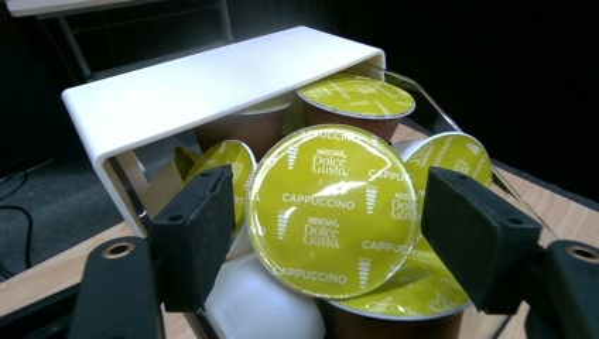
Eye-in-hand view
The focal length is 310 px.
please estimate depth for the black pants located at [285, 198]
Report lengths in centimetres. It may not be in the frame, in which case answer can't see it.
can't see it
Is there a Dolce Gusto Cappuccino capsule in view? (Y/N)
Y
